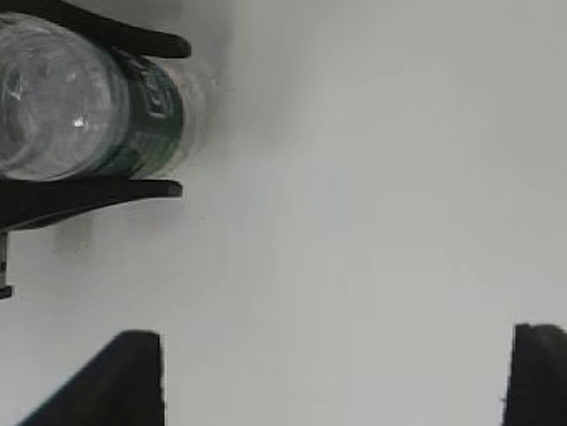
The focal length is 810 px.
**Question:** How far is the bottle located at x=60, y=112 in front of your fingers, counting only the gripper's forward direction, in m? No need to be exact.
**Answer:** 0.14 meters.

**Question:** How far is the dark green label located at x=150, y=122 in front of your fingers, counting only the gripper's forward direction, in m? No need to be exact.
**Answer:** 0.18 meters.

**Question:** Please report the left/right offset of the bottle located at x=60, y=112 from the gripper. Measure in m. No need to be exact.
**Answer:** Left 0.08 meters.

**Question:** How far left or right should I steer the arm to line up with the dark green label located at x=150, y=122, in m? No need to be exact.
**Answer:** Left 0.06 meters.

